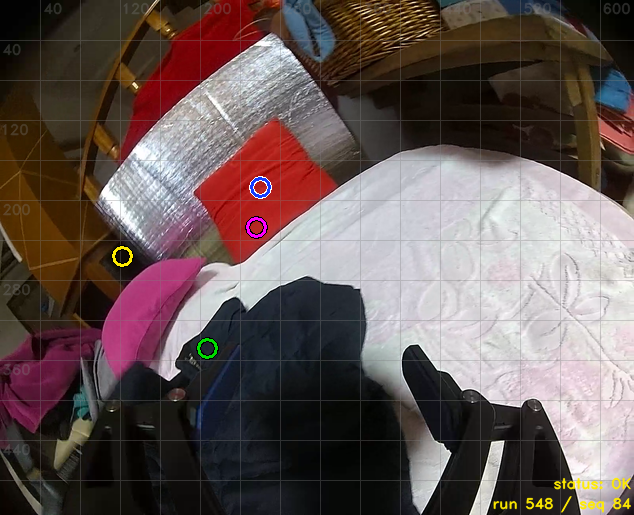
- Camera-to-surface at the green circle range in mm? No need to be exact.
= 350
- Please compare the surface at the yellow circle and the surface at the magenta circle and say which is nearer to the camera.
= surface at the magenta circle
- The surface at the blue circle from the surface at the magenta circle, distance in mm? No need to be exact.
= 128
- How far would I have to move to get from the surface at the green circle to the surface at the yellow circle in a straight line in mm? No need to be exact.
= 804
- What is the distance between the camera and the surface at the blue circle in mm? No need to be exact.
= 683
